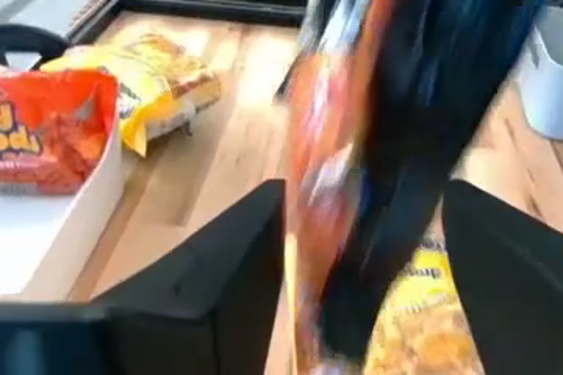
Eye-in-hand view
Q1. L/R offset to the yellow packet at pixel (x=171, y=88) from the tips?
A1. left 13.8 cm

Q2. L/R offset to the red-orange packet at pixel (x=17, y=125) from the tips?
A2. left 21.9 cm

Q3. Along the direction of approach, how far does the yellow packet at pixel (x=171, y=88) lie ahead of the tips?
A3. roughly 30.4 cm

